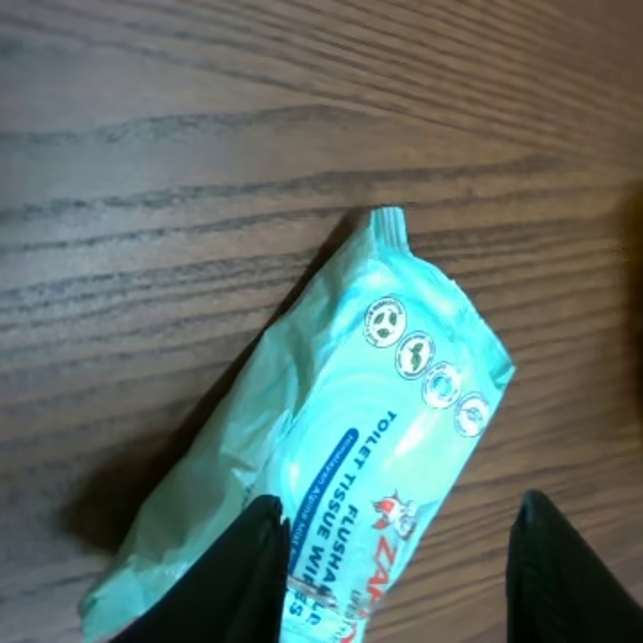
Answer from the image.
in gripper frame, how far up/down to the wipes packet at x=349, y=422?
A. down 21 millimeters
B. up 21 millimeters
A
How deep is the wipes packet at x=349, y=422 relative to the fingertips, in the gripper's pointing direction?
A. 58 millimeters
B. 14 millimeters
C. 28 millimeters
A
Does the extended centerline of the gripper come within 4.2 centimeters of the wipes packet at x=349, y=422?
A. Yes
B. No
A
